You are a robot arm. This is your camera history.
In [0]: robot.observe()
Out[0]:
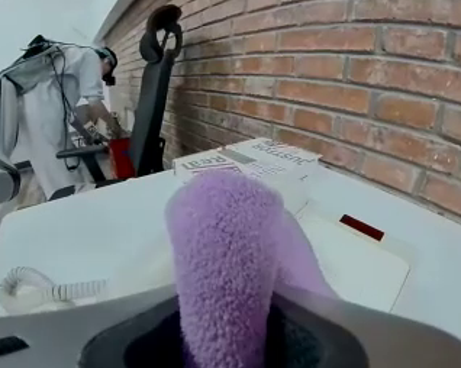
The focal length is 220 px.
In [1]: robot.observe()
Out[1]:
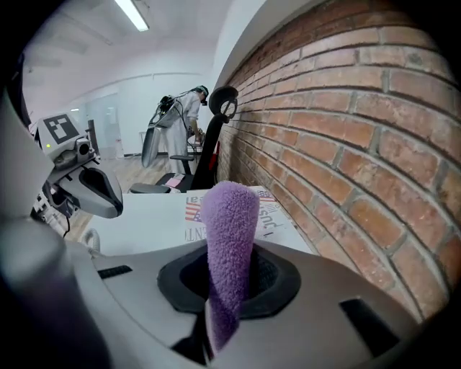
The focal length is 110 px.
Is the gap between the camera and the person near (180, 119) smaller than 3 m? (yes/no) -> yes
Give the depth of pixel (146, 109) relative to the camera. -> 2.003 m
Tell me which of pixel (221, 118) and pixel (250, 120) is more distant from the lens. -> pixel (250, 120)
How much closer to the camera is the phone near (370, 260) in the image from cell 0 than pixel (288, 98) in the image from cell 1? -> 0.130 m
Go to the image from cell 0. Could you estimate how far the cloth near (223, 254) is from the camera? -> 0.066 m
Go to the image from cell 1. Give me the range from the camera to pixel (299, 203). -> 0.267 m
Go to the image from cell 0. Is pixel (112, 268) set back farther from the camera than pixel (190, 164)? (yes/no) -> no
